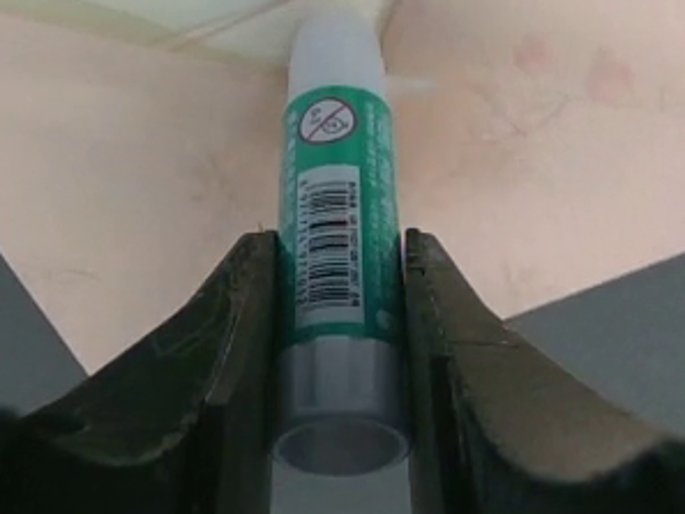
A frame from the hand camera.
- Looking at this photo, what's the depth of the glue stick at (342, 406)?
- 11.5 cm
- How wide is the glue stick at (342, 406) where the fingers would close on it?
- 1.7 cm
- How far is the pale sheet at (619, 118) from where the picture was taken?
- 17.3 cm
